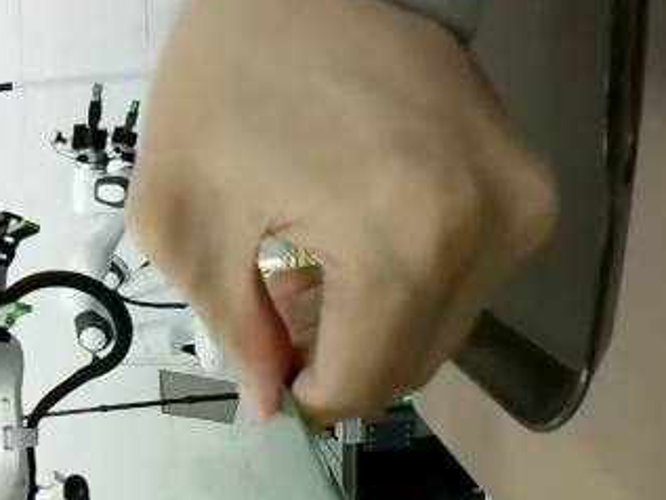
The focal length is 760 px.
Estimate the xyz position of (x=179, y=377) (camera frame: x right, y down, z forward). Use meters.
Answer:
(-0.582, 0.476, 2.789)

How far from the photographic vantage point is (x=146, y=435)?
3329 millimetres

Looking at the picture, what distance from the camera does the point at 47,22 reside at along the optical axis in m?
2.920

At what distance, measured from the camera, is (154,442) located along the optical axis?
3.343 meters

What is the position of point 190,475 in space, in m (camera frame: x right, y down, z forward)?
(-0.679, 1.065, 3.420)

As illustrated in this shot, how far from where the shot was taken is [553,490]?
27.07 inches

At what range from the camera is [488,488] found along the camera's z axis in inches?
32.66

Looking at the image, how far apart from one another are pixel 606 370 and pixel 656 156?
187mm

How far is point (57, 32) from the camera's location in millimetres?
2940

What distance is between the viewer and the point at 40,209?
305.2 centimetres

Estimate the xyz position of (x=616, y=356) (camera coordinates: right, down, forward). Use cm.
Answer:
(23.4, 8.1, 58.6)

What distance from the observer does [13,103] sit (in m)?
2.946

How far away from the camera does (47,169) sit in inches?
119.44

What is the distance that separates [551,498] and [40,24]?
2.903 metres
